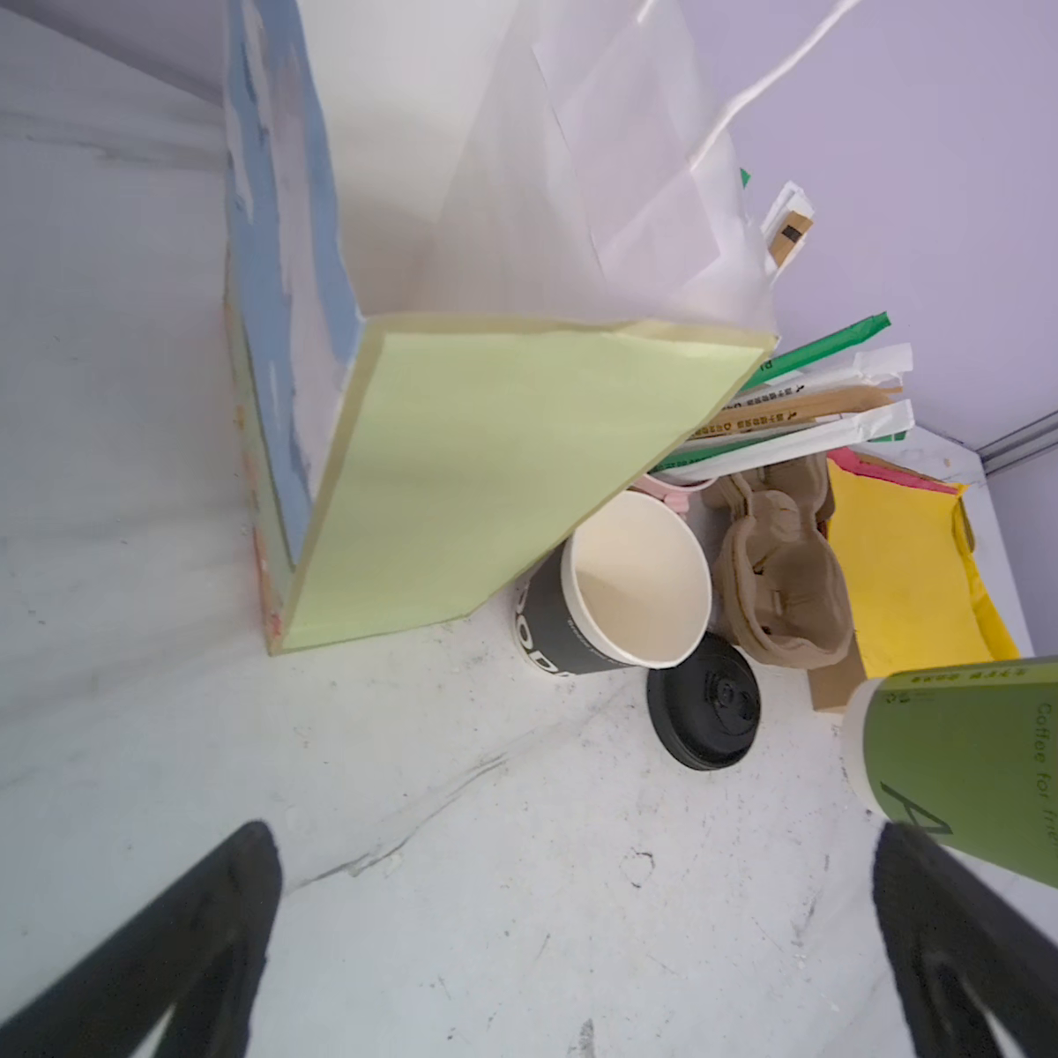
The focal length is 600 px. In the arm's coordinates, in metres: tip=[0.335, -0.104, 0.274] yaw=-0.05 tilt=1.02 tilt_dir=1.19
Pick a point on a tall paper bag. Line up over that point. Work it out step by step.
Tall paper bag: at (513, 458)
Spot straight below the gripper: (331, 856)
Offset right in the picture ≈ -0.001 m
Offset up in the picture ≈ 0.092 m
Picture right, in the arm's axes = (cos(yaw), sin(yaw)) = (cos(-0.05), sin(-0.05)) = (0.999, -0.050)
Picture up, in the arm's axes = (-sin(yaw), cos(yaw)) = (0.050, 0.999)
Move = offset right × picture right + offset up × picture up = -0.001 × (0.999, -0.050) + 0.092 × (0.050, 0.999) = (0.004, 0.092) m
New position = tip + move = (0.335, -0.104) + (0.004, 0.092) = (0.339, -0.012) m
Length of the move = √(0.004² + 0.092²) = 0.092 m
Lined up to begin with (within 0.02 m)? 0.092 ≥ 0.02, so no
